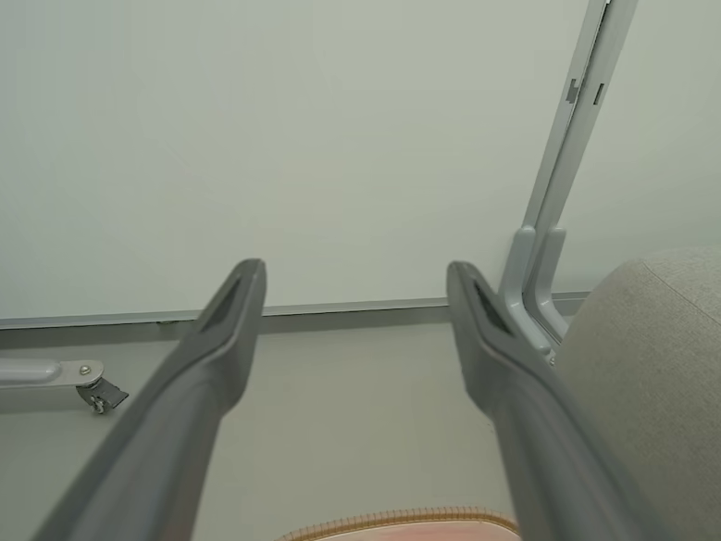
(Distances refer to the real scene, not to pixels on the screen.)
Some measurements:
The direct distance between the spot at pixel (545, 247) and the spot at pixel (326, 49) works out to 549 millimeters.
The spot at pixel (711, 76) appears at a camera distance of 776 millimeters.
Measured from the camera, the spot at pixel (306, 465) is 654 millimeters away.
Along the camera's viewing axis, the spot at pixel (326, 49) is 605 millimeters out.
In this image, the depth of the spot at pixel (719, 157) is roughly 876 millimeters.
